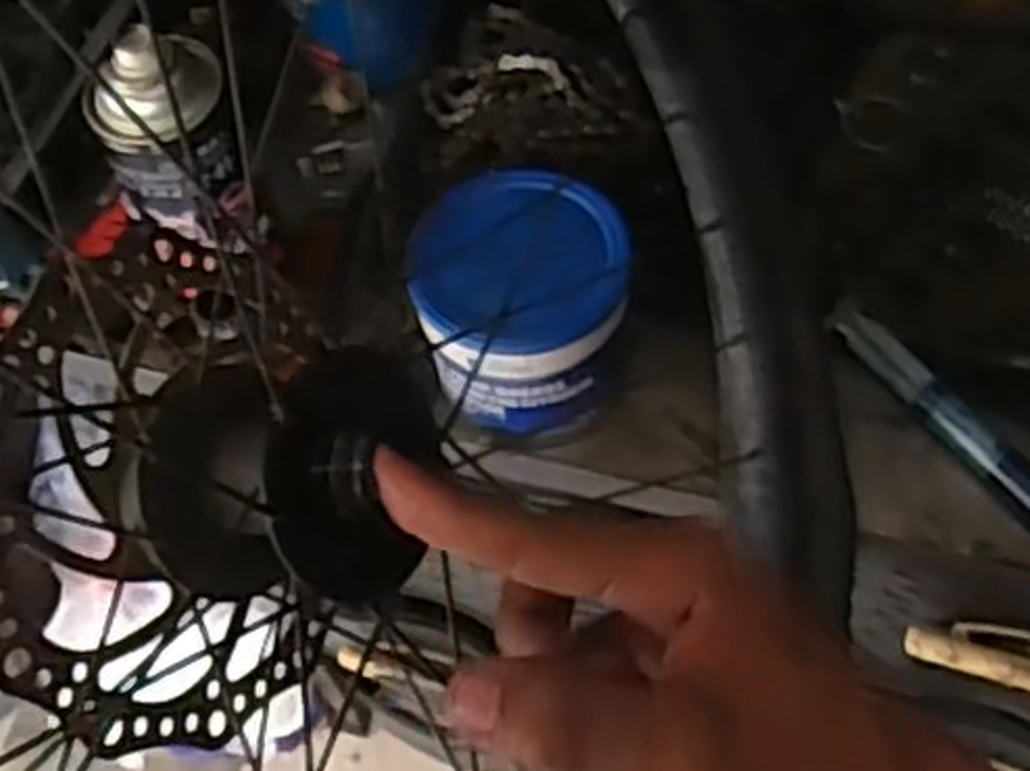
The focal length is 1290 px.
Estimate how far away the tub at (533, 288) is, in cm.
62.9
